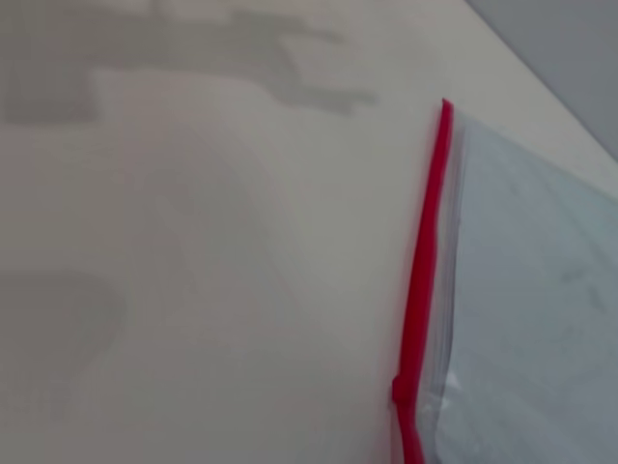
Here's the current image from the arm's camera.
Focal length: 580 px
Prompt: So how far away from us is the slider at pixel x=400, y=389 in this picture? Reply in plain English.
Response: Roughly 25.2 cm from the viewpoint.

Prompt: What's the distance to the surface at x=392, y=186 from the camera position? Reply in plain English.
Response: Somewhere near 34.0 cm.

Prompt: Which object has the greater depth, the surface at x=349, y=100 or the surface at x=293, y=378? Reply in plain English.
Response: The more distant is the surface at x=349, y=100.

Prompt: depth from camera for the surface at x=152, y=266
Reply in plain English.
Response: Around 24.3 cm.

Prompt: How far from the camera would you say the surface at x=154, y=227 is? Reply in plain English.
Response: That's 25.6 cm.

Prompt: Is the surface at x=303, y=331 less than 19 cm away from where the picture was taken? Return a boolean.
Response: False

